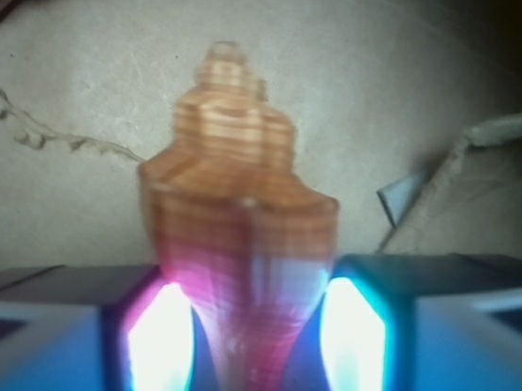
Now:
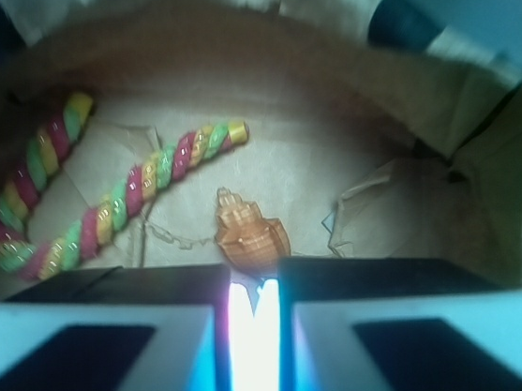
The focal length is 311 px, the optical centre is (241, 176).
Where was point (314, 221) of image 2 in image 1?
[361, 184]
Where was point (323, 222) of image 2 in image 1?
[383, 193]
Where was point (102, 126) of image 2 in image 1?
out of view
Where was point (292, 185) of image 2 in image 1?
[337, 82]
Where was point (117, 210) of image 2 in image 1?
out of view
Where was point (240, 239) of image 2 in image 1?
moved
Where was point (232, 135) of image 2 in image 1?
out of view
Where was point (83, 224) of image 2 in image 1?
out of view
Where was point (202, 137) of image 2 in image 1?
out of view
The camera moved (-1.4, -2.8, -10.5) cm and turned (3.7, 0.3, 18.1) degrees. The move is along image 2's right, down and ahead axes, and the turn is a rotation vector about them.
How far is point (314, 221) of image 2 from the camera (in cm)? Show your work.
In image 1: (361, 184)
Lens distortion: small
With the camera's turn undone = (361, 184) rotated by (-3.7, -0.3, -18.1) degrees = (359, 166)
Shift in y = 166 - 221 = -55 px
Pixels from centre = 166 - 176 = -10 px
Depth = (focal length · move down - pixels from centre · move ahead) / shift = (311 · (-2.8) - (-10) · (-10.5)) / (-55) = (-870.8 - 105) / (-55) = -975.8 / (-55) = 17.7 cm
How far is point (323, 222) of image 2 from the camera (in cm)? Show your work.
In image 1: (383, 193)
Lens distortion: small
With the camera's turn undone = (383, 193) rotated by (-3.7, -0.3, -18.1) degrees = (383, 168)
Shift in x = 383 - 323 = 60 px
Pixels from centre = 383 - 241 = 142 px
Depth = (focal length · move right - pixels from centre · move ahead) / shift = (311 · (-1.4) - 142 · (-10.5)) / 60 = (-435.4 - (-1491)) / 60 = 1055.6 / 60 = 17.6 cm
